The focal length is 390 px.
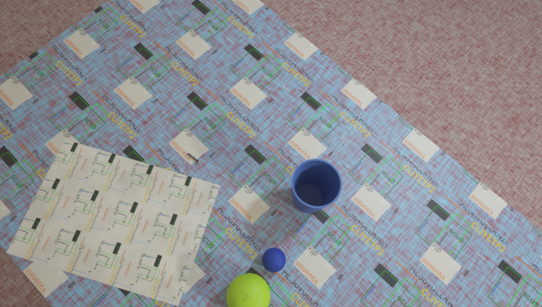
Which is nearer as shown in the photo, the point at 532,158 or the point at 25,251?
the point at 25,251

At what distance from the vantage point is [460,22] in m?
1.606

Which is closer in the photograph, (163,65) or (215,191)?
(215,191)

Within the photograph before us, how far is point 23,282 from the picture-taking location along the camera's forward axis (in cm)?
120.0

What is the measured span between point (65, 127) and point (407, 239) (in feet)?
2.129

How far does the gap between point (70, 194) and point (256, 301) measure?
0.373 metres

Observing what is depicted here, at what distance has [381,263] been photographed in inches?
26.51

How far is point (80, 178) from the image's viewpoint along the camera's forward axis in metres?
0.699

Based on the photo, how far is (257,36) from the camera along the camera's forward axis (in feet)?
2.677

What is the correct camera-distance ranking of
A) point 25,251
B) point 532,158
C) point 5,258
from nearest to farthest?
point 25,251 < point 5,258 < point 532,158

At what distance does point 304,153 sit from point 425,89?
95.2 centimetres

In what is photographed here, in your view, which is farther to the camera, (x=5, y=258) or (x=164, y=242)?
(x=5, y=258)

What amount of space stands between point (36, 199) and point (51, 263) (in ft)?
0.376

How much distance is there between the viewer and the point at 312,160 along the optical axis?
624 mm

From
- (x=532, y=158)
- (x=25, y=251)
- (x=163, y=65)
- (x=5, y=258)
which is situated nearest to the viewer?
(x=25, y=251)

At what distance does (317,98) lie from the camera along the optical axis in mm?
774

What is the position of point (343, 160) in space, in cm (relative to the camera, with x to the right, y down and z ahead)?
(13.6, 1.3, 73.3)

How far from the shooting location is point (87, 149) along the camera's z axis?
71.7cm

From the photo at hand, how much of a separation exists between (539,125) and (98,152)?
59.86 inches

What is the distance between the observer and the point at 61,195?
2.254 feet

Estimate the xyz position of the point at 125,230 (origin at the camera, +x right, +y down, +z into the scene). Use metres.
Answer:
(-0.247, 0.131, 0.672)

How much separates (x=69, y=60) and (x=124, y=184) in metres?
0.283

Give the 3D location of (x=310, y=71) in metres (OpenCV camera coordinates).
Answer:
(0.079, -0.165, 0.794)
